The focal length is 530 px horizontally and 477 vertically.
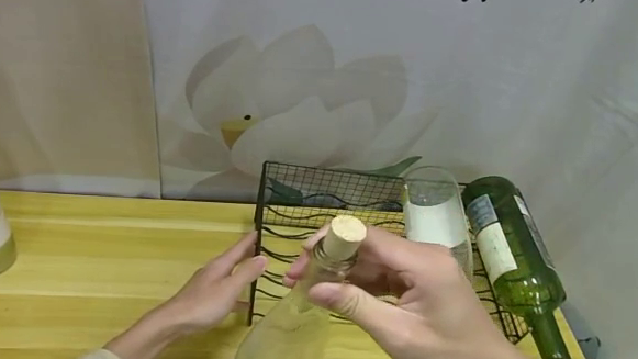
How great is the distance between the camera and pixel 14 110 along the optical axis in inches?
25.33

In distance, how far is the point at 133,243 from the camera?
738 mm

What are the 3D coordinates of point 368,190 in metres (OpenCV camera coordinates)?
(0.070, 0.017, 0.764)

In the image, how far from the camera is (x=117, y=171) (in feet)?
2.476

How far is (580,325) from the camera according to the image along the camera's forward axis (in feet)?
2.656

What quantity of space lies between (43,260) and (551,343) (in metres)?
0.634

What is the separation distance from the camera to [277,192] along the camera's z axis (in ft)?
2.427

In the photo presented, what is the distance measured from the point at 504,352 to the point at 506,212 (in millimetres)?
455

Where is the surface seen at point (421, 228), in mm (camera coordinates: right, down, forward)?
(128, 70, 676)

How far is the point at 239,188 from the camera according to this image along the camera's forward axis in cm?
81.9

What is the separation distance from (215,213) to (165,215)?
3.09 inches

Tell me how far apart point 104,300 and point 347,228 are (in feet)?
1.600

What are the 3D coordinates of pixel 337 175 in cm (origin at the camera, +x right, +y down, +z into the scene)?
(2.5, -0.5, 74.5)

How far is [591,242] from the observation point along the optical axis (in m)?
0.779

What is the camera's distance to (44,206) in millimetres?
769

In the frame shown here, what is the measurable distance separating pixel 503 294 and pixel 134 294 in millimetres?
468

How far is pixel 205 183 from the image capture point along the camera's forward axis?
804mm
